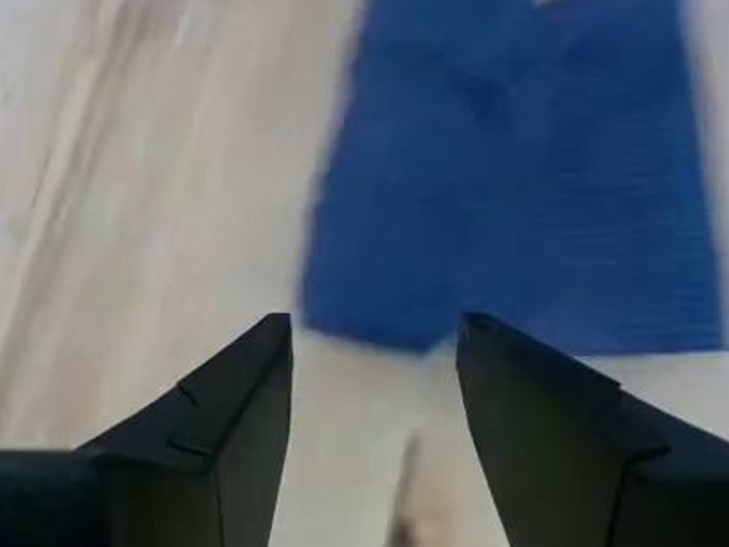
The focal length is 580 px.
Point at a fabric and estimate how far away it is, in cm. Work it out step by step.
Position in the image: (513, 207)
Opposite edges: (339, 133), (697, 141)
Apparent size = √((697 - 339)² + (141 - 133)²) = 358 px
Real size ≈ 10.0 cm
Depth = focal length · real size / apparent size = 580 · 10.0 / 358 = 16.2 cm
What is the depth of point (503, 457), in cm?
8.4
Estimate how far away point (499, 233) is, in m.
0.16
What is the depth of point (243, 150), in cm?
18.2
